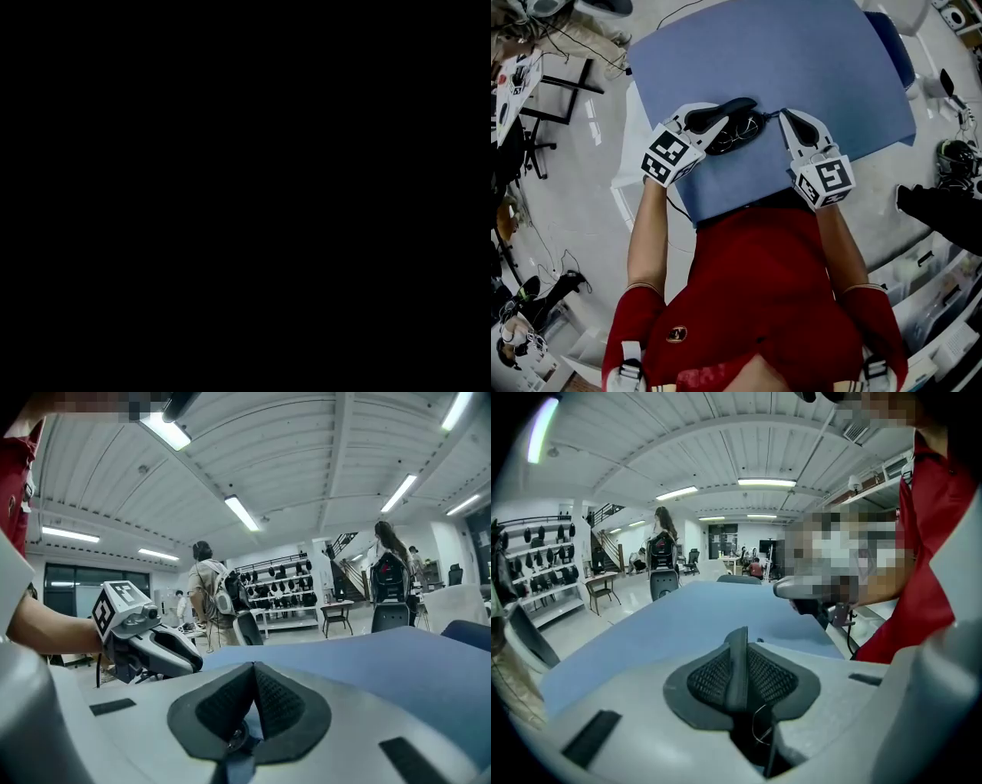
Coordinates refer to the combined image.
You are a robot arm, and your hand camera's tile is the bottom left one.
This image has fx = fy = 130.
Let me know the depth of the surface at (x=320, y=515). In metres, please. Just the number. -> 2.93
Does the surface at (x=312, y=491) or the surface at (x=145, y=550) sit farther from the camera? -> surface at (x=145, y=550)
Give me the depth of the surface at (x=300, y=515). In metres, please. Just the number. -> 3.06
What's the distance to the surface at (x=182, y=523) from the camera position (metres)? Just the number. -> 2.84
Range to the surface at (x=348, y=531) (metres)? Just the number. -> 3.25
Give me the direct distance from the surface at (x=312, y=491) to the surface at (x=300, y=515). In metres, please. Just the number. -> 0.86
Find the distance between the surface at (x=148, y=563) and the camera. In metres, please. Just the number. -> 4.41
